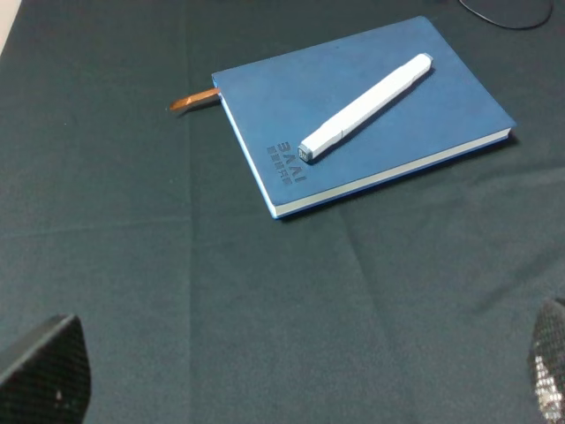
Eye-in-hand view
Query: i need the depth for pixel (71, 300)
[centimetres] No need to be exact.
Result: Around 36 centimeters.
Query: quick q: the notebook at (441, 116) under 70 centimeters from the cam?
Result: yes
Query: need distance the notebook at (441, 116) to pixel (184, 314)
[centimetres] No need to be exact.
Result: Straight line: 25 centimeters.
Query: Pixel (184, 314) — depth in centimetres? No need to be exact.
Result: It's 36 centimeters away.
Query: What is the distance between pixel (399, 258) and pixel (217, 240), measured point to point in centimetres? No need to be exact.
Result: I'd say 13 centimeters.
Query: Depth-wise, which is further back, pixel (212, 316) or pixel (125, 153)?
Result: Probably pixel (125, 153).
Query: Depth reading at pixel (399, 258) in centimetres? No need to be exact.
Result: Close to 38 centimeters.
